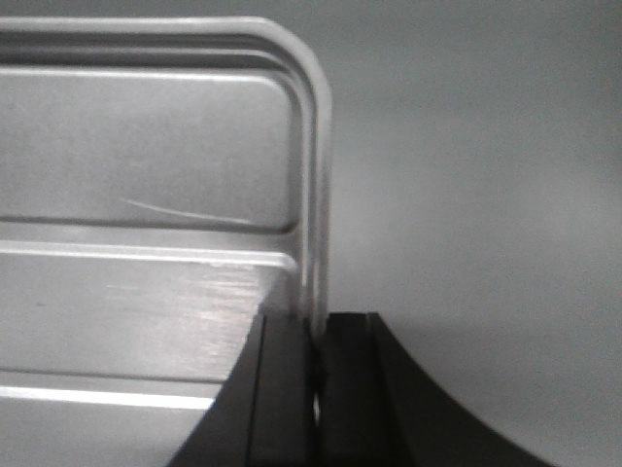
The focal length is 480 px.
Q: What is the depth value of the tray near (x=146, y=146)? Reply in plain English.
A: The camera is separated from the tray near (x=146, y=146) by 125 millimeters.
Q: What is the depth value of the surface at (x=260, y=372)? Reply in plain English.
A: The camera is separated from the surface at (x=260, y=372) by 89 millimeters.
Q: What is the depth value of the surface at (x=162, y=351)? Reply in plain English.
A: The camera is separated from the surface at (x=162, y=351) by 141 millimeters.
